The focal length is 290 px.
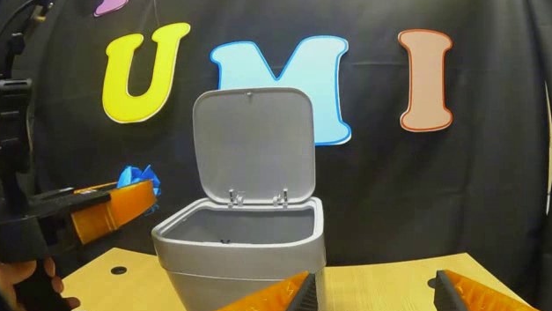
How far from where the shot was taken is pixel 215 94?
420mm

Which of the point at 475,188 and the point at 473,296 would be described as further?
the point at 475,188

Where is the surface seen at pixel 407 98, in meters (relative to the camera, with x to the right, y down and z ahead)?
(0.310, -0.162, 0.613)

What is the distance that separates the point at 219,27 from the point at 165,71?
192 millimetres

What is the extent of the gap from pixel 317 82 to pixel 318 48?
0.096 meters

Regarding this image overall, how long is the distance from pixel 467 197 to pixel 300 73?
58.4 cm

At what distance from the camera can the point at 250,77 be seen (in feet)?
2.131

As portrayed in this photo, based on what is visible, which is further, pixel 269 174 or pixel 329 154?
pixel 329 154

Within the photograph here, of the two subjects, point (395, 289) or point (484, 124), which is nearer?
point (395, 289)

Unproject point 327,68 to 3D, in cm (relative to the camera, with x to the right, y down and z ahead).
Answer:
(11.1, -23.1, 62.1)

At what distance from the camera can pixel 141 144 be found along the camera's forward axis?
0.734 m

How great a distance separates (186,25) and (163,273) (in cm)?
76.0

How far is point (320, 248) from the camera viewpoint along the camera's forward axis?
0.849ft

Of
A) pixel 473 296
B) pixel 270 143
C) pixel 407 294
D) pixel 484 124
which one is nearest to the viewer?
pixel 473 296

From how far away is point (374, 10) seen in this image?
1.980ft

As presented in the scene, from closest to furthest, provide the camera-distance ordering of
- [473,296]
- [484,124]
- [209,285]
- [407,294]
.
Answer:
[473,296]
[209,285]
[407,294]
[484,124]

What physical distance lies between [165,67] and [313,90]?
420mm

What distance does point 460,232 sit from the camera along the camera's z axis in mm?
640

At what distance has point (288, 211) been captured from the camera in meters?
0.439

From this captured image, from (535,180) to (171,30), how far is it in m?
1.118

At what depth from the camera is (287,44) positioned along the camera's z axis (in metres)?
0.640

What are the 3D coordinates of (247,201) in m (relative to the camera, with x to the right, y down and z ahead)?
(-0.049, 0.083, 0.456)

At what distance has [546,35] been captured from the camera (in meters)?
0.413
